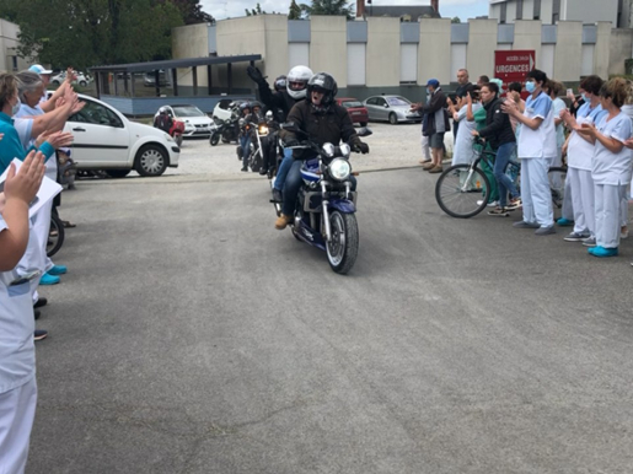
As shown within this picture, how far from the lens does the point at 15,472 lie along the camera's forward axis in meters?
2.73

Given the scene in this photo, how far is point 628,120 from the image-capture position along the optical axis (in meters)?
8.34

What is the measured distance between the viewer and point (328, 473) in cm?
389

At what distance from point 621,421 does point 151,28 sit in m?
55.7

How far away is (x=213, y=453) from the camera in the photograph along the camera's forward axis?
4.12 m

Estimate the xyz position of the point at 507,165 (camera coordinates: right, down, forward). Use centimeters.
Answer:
(282, -106, 1135)

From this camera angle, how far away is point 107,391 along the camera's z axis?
500 cm

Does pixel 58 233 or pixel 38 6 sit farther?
pixel 38 6

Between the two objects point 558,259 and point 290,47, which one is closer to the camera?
point 558,259

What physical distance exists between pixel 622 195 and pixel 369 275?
322 cm

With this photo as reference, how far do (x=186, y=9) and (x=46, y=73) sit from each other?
71881 mm

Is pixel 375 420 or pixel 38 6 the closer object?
pixel 375 420

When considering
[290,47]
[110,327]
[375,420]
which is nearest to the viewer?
[375,420]

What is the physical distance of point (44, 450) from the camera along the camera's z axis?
13.8ft

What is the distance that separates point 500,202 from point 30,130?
23.5 feet

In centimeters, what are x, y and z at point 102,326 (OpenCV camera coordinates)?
(-176, 73, 637)

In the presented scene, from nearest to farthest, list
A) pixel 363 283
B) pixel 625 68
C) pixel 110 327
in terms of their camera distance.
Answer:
pixel 110 327, pixel 363 283, pixel 625 68

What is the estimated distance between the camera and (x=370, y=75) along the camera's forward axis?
2104 inches

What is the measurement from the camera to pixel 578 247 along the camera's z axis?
9.17 metres

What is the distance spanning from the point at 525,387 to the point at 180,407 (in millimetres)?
2186

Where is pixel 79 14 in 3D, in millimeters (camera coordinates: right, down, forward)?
(-16361, -15394, 53353)

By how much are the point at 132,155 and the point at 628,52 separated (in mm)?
56604

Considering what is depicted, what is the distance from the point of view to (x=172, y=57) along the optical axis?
215 ft
